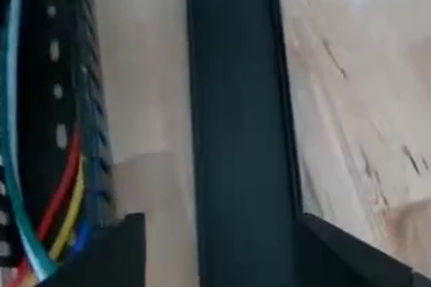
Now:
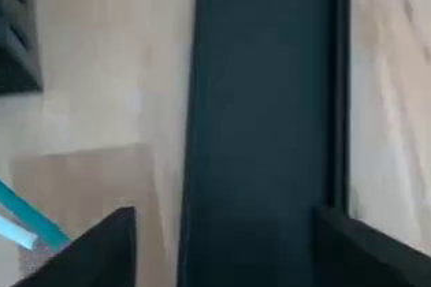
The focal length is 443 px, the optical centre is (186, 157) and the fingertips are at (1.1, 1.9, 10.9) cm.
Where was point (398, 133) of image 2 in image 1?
[331, 125]
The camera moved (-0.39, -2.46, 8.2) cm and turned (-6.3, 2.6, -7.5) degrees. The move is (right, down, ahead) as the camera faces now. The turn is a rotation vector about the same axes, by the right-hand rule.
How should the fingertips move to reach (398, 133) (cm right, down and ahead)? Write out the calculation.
Match in image 1: (331, 125)
Lens distortion: small
Corrected for the turn = (331, 125) rotated by (6.3, -2.6, 7.5) degrees = (317, 94)
Disparity in x = 317 - 398 = -81 px
Pixels from centre = 317 - 186 = 131 px
Depth = (focal length * move right - pixels from centre * move ahead) / disparity = (443 * (-0.39) - 131 * 8.2) / (-81) = (-172.77 - 1074.2) / (-81) = -1246.97 / (-81) = 15.4 cm
Right of the camera = (x - centre x) * depth / focal length = (398 - 186) * 15.4 / 443 = 7.4 cm
Down from the camera = (y - centre y) * depth / focal length = (133 - 157) * 15.4 / 443 = -0.8 cm
From the fingertips = (right, down, depth) - fingertips = (7.4, -0.8, 15.4) - (1.1, 1.9, 10.9) = (6.3, -2.7, 4.5) cm
Between the fingers? no
